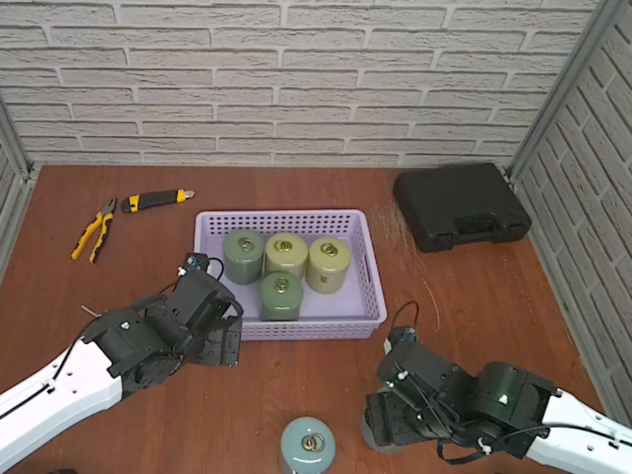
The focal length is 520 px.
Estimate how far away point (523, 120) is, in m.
1.16
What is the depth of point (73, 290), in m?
1.03
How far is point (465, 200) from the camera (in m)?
1.09
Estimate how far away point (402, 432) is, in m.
0.67
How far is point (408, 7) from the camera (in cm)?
96.2
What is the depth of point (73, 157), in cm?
125.4
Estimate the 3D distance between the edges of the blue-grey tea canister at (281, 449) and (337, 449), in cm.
8.1
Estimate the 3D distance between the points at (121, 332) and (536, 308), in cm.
84.0
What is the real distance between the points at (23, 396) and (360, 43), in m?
0.87
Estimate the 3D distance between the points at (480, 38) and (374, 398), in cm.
72.9
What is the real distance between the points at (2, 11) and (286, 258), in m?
0.70
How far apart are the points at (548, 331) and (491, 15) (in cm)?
60.4
